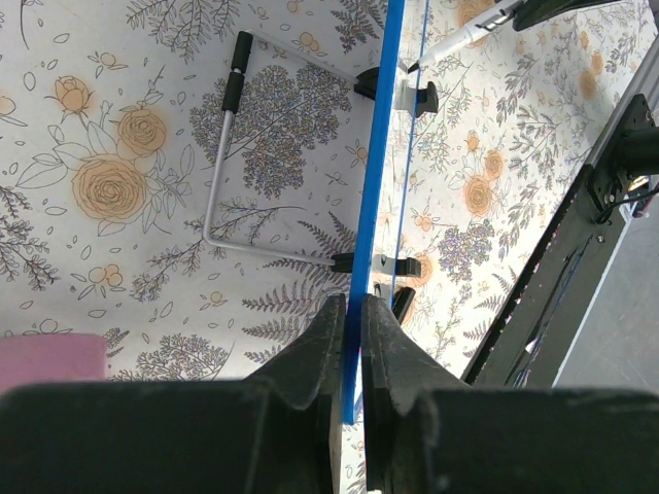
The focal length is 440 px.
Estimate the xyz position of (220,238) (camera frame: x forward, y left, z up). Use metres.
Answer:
(0.309, 0.073, 0.006)

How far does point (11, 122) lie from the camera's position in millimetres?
251

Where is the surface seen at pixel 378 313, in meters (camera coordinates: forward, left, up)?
(0.118, -0.013, -0.018)

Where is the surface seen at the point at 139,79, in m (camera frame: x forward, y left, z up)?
(0.281, 0.116, 0.103)

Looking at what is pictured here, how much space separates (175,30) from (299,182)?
0.415 feet

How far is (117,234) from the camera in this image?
0.909ft

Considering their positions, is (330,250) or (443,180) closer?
(330,250)

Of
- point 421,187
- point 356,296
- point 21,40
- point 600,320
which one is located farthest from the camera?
point 600,320

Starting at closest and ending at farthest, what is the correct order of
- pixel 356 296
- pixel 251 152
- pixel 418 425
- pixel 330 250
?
pixel 418 425
pixel 356 296
pixel 251 152
pixel 330 250

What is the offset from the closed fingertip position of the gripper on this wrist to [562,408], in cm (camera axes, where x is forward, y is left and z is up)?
(-11.7, -0.7, 0.8)

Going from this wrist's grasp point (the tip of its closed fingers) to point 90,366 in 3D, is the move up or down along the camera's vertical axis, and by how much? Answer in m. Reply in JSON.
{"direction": "down", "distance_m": 0.050}

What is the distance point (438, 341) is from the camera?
0.414 metres

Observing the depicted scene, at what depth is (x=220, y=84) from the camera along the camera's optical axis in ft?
1.005

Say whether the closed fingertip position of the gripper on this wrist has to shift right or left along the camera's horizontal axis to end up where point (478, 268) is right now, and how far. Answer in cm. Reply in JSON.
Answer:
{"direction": "right", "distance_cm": 14.3}

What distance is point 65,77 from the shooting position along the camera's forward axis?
10.33 inches

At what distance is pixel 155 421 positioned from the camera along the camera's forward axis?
3.3 cm

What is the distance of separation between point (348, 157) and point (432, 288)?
0.482 feet

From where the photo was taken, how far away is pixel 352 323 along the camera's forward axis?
119mm

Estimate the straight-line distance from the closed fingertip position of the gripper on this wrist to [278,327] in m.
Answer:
0.192

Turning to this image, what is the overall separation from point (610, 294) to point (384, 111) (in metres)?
0.574

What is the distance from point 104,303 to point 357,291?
0.198 m

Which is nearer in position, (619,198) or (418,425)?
(418,425)

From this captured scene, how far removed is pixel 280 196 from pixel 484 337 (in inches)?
10.45

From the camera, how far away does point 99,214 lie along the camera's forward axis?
27.2 cm

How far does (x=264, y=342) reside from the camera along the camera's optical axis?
0.325 meters

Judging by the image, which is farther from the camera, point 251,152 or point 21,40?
point 251,152

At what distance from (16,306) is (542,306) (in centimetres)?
48.6
